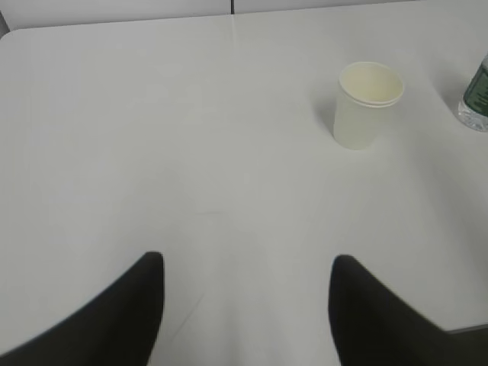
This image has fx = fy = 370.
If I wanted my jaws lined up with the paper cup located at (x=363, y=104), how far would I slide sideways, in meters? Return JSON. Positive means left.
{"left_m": -0.119}
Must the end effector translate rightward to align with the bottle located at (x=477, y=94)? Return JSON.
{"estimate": true}
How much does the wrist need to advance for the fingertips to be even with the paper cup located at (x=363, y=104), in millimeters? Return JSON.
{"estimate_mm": 287}
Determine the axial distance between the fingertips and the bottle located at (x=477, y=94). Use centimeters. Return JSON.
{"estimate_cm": 32.7}
